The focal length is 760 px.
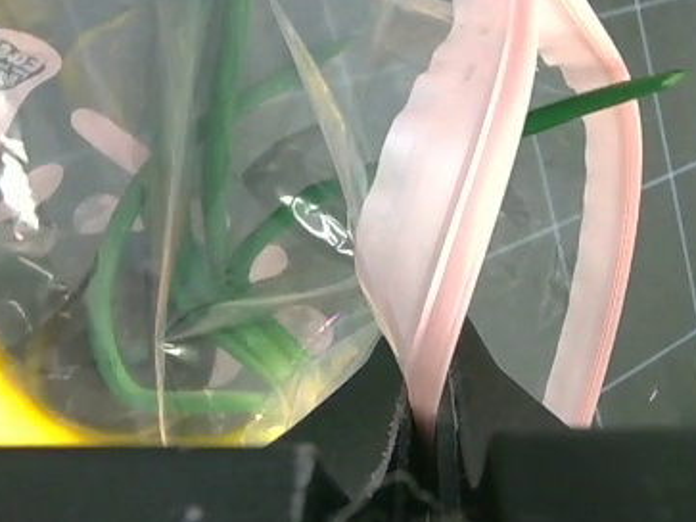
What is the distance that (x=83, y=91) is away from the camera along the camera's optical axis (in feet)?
1.025

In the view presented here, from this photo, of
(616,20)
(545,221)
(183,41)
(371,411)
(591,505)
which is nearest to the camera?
(591,505)

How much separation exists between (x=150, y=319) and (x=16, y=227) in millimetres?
61

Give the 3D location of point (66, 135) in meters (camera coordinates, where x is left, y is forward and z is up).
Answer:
(0.110, 0.311, 0.050)

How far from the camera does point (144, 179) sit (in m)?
0.319

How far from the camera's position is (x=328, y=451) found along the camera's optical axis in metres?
0.081

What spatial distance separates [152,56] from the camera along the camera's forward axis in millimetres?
321

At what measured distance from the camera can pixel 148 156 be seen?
1.051ft

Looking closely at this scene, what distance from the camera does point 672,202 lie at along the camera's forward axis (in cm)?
46.3

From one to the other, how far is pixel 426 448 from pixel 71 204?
0.249m

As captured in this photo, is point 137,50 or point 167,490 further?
point 137,50

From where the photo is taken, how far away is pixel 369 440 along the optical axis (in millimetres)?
84

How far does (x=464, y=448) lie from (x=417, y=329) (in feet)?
0.102

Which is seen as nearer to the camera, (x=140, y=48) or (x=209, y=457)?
(x=209, y=457)

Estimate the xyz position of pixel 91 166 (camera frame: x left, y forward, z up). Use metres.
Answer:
(0.101, 0.314, 0.038)

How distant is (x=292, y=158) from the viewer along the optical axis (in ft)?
1.089

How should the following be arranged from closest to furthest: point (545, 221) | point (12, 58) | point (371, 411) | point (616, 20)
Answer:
point (371, 411) → point (12, 58) → point (545, 221) → point (616, 20)

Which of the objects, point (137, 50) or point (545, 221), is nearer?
point (137, 50)

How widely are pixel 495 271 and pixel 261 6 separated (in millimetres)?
177

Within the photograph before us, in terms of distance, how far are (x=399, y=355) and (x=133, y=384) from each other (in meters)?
0.222

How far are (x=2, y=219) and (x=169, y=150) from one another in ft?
0.220

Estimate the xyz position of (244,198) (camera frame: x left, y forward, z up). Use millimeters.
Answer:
(42, 324, 26)

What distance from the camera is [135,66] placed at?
319 mm
